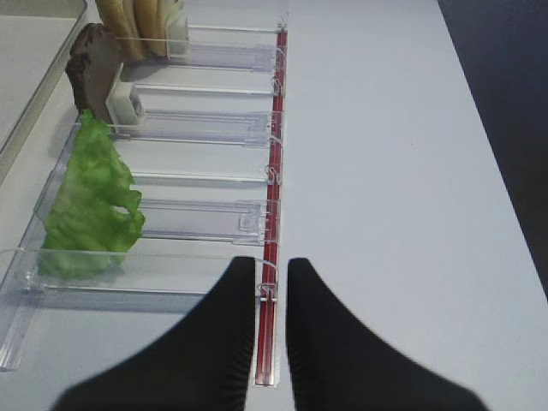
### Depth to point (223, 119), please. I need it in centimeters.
I'd say 40.8 centimeters.

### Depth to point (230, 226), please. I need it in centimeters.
I'd say 33.6 centimeters.

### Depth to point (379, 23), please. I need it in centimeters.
I'd say 51.7 centimeters.

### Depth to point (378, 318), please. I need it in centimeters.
I'd say 29.5 centimeters.

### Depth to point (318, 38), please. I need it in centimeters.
I'd say 49.5 centimeters.

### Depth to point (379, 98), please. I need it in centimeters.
I'd say 43.4 centimeters.

